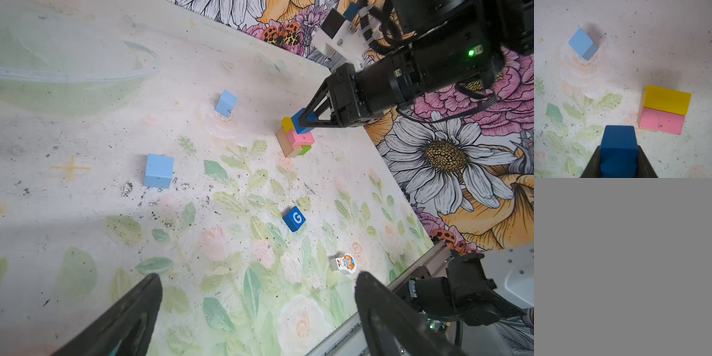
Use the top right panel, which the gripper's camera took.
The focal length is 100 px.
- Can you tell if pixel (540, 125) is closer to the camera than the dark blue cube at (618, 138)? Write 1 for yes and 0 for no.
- 0
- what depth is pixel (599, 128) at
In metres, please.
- 0.19 meters.
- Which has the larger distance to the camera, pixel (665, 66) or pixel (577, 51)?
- Pixel (665, 66).
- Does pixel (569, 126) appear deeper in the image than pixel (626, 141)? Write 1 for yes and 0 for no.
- 1
